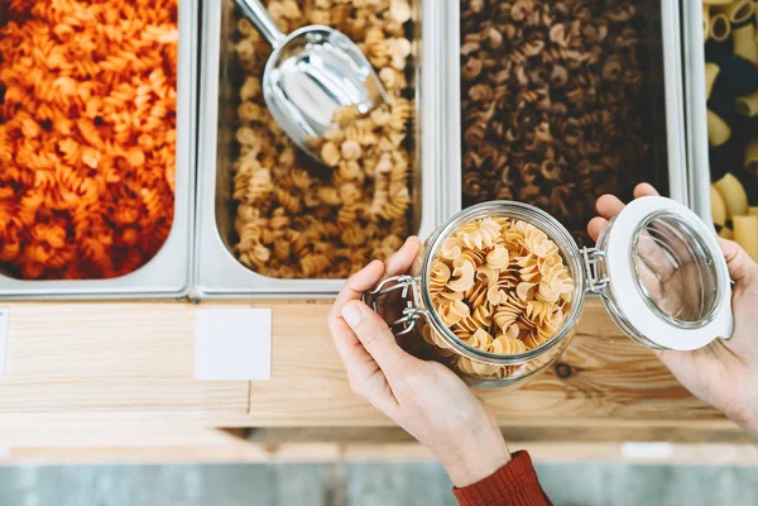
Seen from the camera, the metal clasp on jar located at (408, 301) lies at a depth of 535 mm.
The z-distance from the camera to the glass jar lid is 550 mm.
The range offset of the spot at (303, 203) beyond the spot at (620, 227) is 250 mm.
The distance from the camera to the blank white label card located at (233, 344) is 605 mm.
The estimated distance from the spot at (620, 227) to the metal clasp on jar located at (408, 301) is 141 mm.
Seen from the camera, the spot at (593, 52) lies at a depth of 766 mm.
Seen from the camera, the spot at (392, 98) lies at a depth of 767 mm.
